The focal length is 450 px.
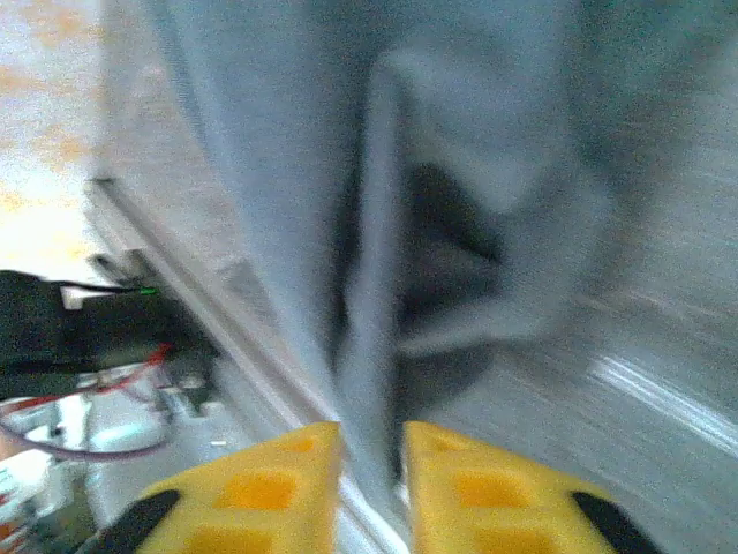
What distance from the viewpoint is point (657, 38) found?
10.9cm

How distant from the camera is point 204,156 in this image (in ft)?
1.031

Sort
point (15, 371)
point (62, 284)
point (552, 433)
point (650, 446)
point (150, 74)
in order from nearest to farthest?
point (650, 446) < point (552, 433) < point (15, 371) < point (62, 284) < point (150, 74)

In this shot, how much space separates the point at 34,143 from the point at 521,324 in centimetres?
64.1

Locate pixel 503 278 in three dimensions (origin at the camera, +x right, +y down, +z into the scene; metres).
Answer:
(0.037, 0.002, 0.130)

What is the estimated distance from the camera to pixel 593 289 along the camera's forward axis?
127 millimetres

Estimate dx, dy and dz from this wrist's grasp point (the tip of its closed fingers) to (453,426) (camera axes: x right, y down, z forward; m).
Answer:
(0.030, 0.023, 0.077)

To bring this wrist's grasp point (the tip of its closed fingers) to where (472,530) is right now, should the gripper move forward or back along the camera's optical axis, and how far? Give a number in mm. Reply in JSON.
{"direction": "back", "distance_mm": 36}

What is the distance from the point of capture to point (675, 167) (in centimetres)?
10.9

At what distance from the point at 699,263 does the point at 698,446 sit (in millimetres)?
46

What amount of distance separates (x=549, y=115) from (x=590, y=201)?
0.025 metres

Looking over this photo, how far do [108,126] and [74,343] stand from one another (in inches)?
11.24

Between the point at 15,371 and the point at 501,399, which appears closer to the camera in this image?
the point at 501,399

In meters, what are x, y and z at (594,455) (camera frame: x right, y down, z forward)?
(0.065, 0.054, 0.131)

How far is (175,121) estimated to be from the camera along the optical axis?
34.7 centimetres

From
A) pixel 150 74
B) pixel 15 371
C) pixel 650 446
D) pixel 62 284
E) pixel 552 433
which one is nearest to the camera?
pixel 650 446

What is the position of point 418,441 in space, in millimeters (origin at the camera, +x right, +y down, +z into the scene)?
(8, 30, 80)

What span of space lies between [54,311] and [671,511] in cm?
37.1

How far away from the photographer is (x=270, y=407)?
0.277 m

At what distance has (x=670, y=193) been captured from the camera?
0.362 feet

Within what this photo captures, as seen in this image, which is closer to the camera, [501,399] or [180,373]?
[501,399]

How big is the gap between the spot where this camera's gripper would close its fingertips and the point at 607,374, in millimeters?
74

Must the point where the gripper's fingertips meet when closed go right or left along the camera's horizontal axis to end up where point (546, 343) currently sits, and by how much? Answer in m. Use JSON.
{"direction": "right", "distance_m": 0.053}

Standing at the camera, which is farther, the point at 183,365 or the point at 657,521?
the point at 183,365

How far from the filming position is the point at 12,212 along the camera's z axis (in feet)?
1.834

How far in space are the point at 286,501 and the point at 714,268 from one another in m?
0.107

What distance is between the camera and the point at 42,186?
56.8cm
